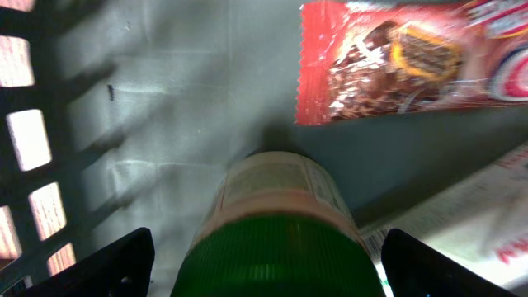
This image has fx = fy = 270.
### Determine if the packet at 398,58 is positioned left of the end effector.
no

### How far off are the gripper fingertips from the round labelled container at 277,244, in cm?
3.0 cm

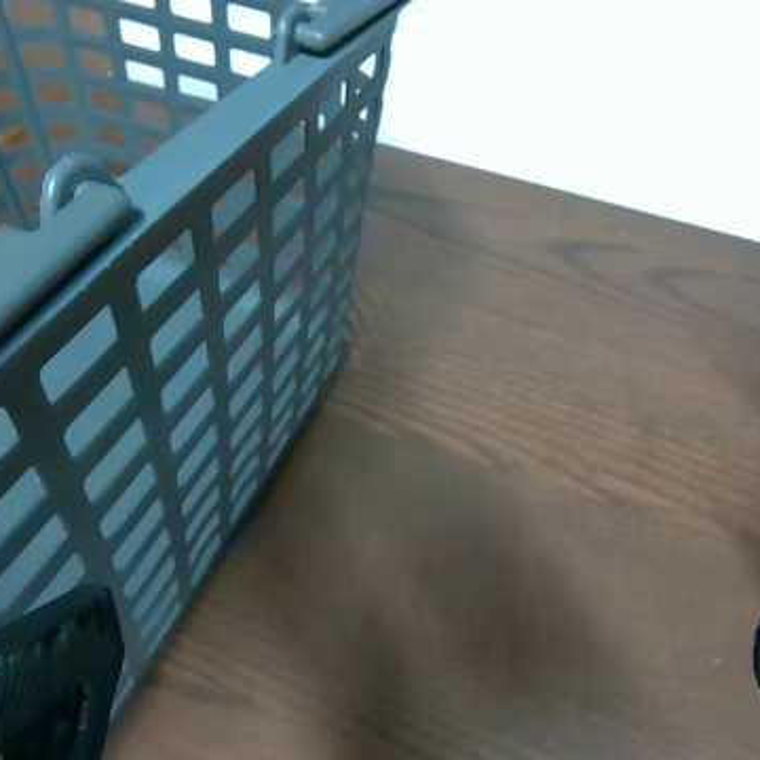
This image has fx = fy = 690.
### Determine if the basket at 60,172 is positioned left of the end effector.
yes

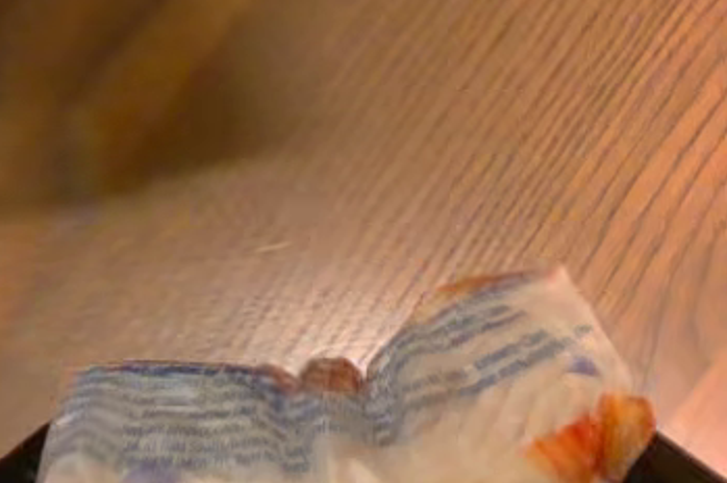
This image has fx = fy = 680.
### Determine if the packet is positioned left of the end effector.
no

